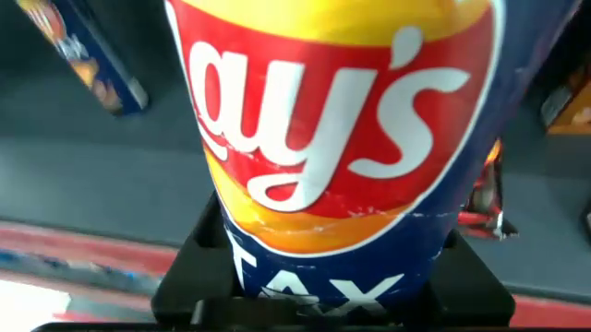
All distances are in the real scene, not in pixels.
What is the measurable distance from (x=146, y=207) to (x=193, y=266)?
0.331 m

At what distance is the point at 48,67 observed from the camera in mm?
572

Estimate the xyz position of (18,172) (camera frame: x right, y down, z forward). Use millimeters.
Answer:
(-400, 11, 430)

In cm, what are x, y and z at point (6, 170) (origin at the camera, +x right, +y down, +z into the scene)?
(-42.4, 0.7, 43.8)

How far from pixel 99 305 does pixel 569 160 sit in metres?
1.031

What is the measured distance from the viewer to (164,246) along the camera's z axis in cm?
33.9

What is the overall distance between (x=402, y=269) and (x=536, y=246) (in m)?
0.332

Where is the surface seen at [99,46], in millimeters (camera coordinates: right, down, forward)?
(-252, -154, 383)

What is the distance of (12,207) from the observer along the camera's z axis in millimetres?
393

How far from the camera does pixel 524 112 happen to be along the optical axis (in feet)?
1.291

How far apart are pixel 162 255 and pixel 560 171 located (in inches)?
18.36

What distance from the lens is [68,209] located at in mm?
378

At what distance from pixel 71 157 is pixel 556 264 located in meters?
0.610

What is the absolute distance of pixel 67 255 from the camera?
0.382 metres

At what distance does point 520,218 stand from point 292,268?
0.355m

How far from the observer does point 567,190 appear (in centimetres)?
33.1

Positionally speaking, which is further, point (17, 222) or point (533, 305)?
point (17, 222)

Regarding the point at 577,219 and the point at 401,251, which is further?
the point at 577,219

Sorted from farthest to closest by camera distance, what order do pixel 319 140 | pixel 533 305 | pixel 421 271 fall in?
pixel 533 305 → pixel 421 271 → pixel 319 140

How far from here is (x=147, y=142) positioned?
435 mm

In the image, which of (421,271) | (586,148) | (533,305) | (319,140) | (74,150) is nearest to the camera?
(319,140)

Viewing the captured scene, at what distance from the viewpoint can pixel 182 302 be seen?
0.230 feet

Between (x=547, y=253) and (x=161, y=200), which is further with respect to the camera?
(x=161, y=200)
